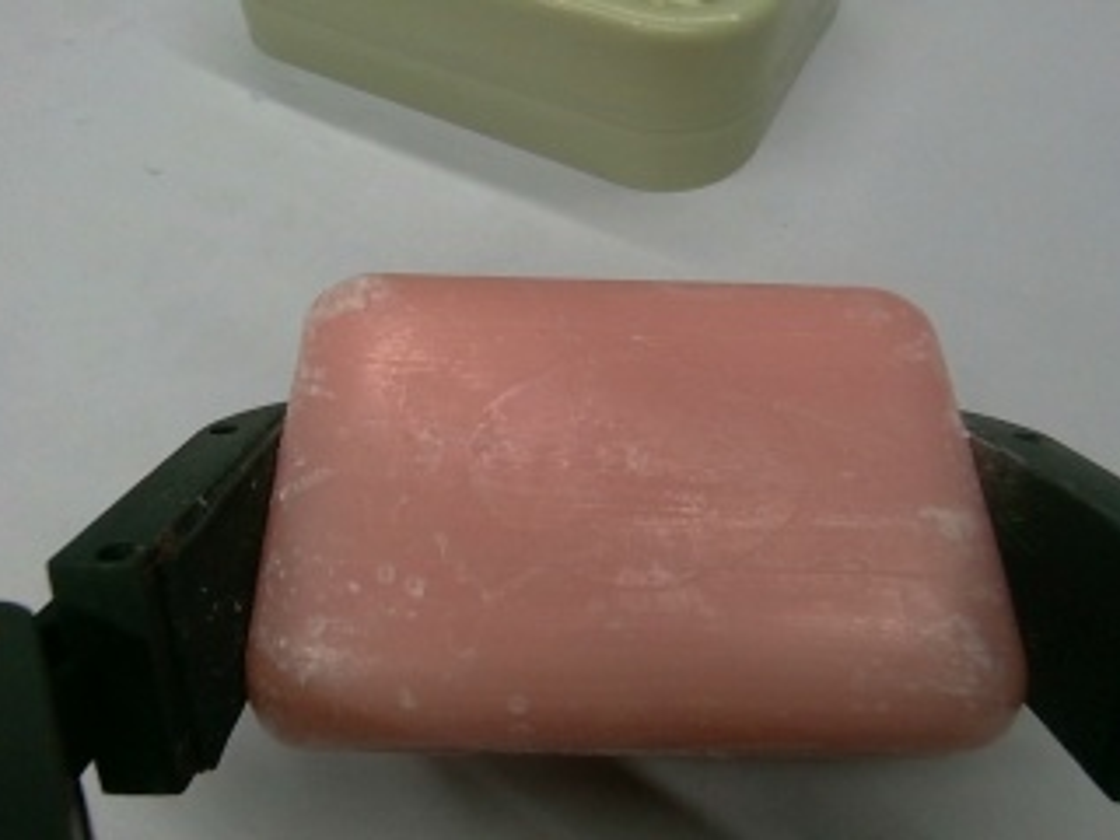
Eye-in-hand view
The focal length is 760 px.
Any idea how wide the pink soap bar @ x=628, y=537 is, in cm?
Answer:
4.8 cm
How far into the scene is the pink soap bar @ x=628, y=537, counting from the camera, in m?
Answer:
0.071 m
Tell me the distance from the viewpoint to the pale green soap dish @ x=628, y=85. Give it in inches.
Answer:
5.3 in
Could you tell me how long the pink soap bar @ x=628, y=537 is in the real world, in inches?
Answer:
2.8 in
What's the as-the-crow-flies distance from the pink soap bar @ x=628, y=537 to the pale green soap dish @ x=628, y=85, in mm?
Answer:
95 mm
